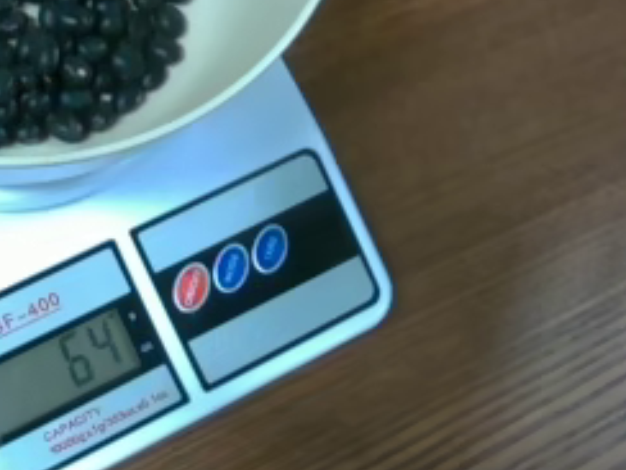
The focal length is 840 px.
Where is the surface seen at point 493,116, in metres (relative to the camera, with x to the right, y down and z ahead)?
(0.064, -0.043, 0.334)

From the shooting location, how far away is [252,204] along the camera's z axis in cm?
26.9

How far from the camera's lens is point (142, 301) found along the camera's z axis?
25.2 centimetres

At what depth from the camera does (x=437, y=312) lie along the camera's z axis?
0.31m

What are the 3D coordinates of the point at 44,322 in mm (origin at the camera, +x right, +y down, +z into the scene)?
(-80, 26, 239)

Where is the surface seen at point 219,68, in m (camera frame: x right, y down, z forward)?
(-0.025, -0.044, 0.224)

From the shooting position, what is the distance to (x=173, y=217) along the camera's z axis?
25.9 centimetres

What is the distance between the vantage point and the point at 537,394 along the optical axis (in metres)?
0.31

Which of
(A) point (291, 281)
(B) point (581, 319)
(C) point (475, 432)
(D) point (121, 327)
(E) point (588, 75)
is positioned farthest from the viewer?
(E) point (588, 75)

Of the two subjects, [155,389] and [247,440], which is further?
[247,440]

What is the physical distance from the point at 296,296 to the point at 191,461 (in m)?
0.06

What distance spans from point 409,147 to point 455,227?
33 mm

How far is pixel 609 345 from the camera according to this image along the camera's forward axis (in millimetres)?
328

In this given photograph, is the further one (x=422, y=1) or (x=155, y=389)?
(x=422, y=1)

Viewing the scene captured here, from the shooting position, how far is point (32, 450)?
0.23m

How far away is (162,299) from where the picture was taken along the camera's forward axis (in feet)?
0.83

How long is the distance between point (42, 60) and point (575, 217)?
0.21m

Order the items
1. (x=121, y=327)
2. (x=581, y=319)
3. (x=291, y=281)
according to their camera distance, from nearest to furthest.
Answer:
(x=121, y=327) < (x=291, y=281) < (x=581, y=319)

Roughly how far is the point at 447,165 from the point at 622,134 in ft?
0.24

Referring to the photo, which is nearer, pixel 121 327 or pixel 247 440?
pixel 121 327

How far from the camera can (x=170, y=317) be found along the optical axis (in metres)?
0.26

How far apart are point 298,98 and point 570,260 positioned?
0.400ft

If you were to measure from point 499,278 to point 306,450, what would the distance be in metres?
0.10
